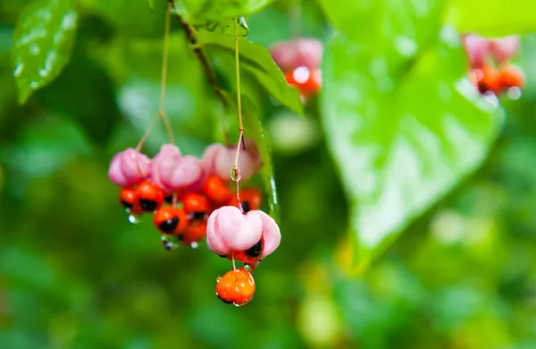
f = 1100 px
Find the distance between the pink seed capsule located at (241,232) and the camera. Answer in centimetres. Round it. Somewhere near 18 cm.
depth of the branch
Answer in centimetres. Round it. I'd estimate 20 cm.
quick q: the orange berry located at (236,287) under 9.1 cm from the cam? no
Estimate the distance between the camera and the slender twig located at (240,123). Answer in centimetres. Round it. Around 19 cm.
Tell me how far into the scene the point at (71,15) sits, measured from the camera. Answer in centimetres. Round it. About 20 cm from the camera.
